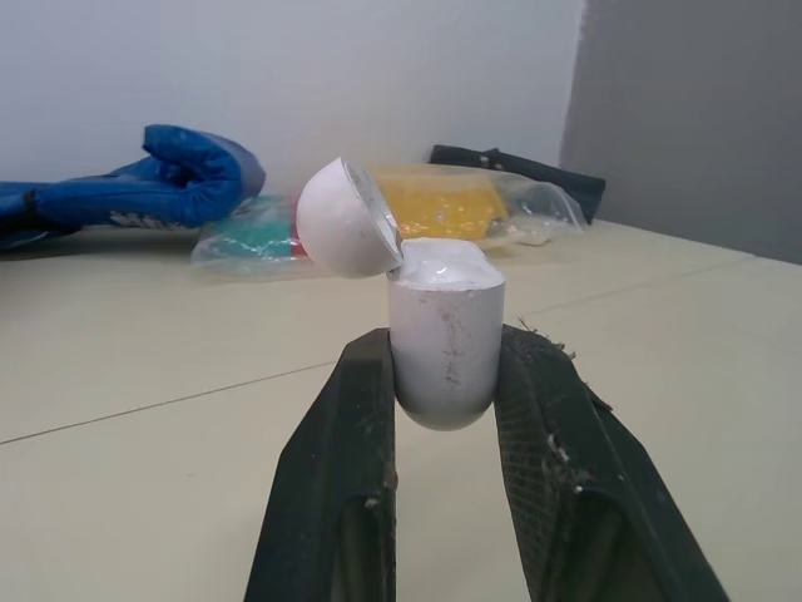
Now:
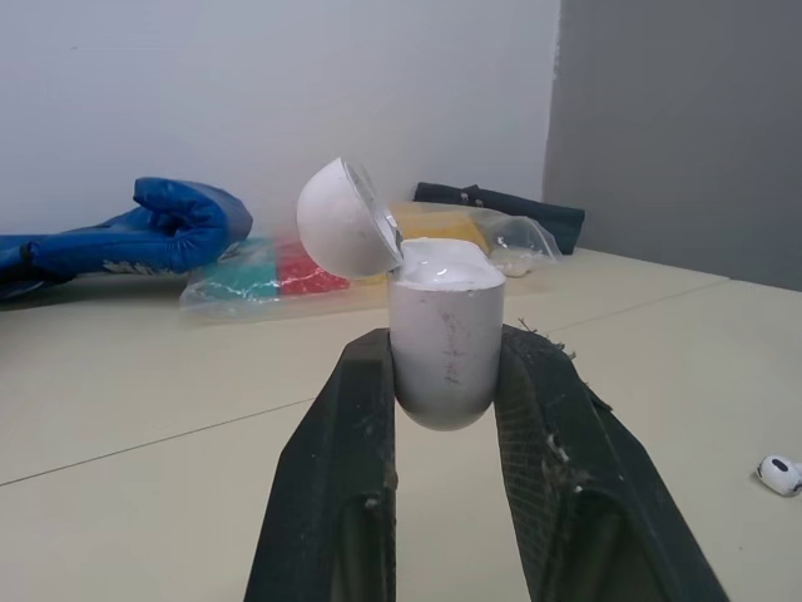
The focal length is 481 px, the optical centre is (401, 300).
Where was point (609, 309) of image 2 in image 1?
[635, 282]
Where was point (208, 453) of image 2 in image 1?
[220, 417]
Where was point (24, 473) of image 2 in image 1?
[27, 430]
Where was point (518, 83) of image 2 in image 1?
[545, 41]
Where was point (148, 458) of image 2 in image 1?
[157, 420]
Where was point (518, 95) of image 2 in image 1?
[544, 55]
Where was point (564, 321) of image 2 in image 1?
[589, 293]
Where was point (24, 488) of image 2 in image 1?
[27, 446]
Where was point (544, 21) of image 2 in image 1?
out of view
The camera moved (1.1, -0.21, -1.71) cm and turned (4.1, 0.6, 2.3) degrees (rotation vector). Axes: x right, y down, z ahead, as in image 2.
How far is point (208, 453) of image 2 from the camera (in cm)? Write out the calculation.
Match in image 1: (220, 417)
Lens distortion: small
Corrected for the turn = (220, 417) rotated by (-4.1, -0.6, -2.3) degrees = (216, 462)
Parallax in y = 462 − 453 = 9 px, too small to triangulate
Depth ≈ 23.1 cm
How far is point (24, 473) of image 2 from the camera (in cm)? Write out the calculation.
Match in image 1: (27, 430)
Lens distortion: too large to triangulate
Depth ≈ 21.5 cm
